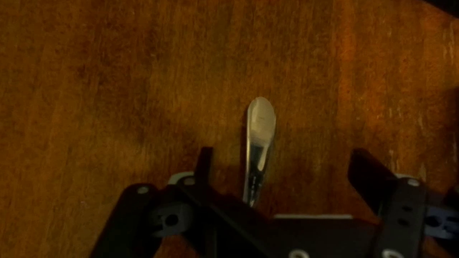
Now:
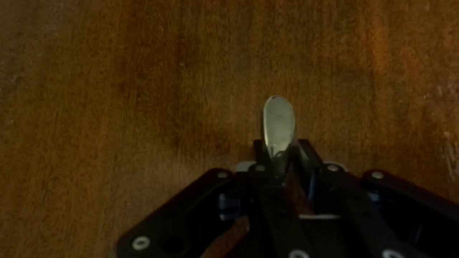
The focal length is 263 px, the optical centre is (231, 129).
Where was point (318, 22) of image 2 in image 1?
[294, 31]
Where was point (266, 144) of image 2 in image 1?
moved
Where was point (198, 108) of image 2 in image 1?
[167, 105]
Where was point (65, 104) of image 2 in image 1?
[9, 83]
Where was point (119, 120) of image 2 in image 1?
[76, 109]
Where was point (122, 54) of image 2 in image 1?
[84, 33]
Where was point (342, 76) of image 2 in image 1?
[310, 89]
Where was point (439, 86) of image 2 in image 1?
[390, 108]
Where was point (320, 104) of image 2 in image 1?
[288, 113]
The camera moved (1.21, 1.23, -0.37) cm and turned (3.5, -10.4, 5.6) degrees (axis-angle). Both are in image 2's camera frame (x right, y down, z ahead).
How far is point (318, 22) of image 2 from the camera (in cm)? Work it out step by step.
Same point in image 1: (294, 31)
Lens distortion: small
Corrected for the turn = (294, 31) rotated by (-3.5, 10.4, -5.6) degrees = (335, 36)
Disparity in x = 335 - 318 = 17 px
Pixels from centre = 335 - 231 = 104 px
Depth = (focal length * move right - pixels from centre * move ahead) / disparity = (263 * 1.21 - 104 * (-0.37)) / 17 = (318.23 - (-38.48)) / 17 = 356.71 / 17 = 21.0 cm
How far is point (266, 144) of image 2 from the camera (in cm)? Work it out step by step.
Same point in image 1: it moved, so can't triangulate
Estimated depth ~ 15.2 cm
